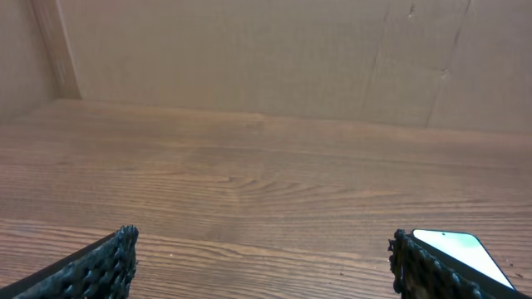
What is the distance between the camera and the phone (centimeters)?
29.6 cm.

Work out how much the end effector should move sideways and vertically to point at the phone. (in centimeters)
21.6 cm to the right / 15.3 cm down.

